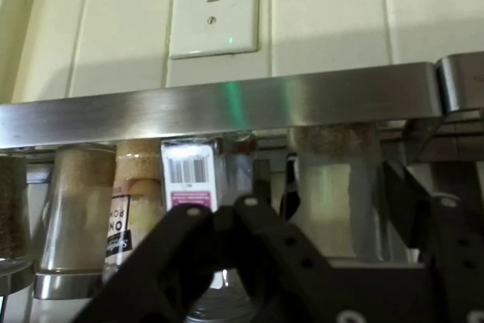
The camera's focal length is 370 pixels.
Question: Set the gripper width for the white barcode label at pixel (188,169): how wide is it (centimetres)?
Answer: about 1.2 centimeters

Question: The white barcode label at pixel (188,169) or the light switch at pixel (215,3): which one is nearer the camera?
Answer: the white barcode label

